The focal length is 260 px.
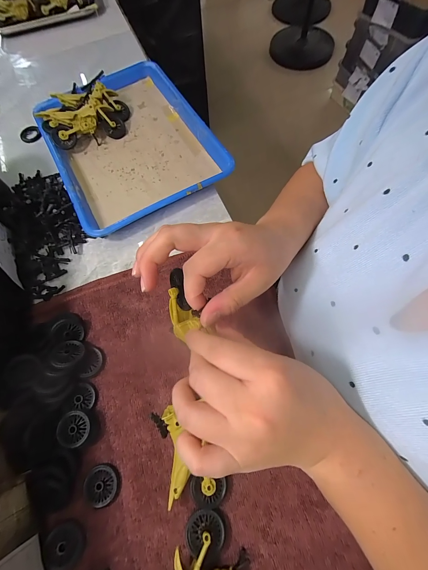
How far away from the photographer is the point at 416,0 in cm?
104.1

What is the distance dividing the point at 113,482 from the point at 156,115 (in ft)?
1.876

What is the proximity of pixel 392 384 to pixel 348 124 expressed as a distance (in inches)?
9.71

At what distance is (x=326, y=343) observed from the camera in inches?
8.82

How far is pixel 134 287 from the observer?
35.5cm

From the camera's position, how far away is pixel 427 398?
6.21 inches

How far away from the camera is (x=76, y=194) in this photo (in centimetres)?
39.3

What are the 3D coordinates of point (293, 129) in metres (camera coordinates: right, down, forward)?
(0.501, -0.986, 1.625)

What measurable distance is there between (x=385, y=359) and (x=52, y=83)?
2.586ft

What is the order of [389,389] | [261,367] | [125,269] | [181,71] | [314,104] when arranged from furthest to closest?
[314,104]
[181,71]
[125,269]
[389,389]
[261,367]

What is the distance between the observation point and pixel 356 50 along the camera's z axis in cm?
132.8

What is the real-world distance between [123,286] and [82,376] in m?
0.122

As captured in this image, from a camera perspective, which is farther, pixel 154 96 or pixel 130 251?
pixel 154 96

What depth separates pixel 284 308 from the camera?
284 mm

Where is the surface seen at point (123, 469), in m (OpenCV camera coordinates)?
(-0.099, 0.202, 0.279)

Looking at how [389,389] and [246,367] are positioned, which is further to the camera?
[389,389]

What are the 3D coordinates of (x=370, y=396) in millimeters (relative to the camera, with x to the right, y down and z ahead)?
(114, 81, 186)

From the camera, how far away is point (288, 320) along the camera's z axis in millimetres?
277

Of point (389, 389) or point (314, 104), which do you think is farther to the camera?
point (314, 104)

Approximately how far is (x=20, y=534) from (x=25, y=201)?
1.291 feet

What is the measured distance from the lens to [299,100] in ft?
5.465

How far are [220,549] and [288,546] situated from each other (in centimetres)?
6.5

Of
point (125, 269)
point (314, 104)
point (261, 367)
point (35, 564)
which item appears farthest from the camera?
point (314, 104)
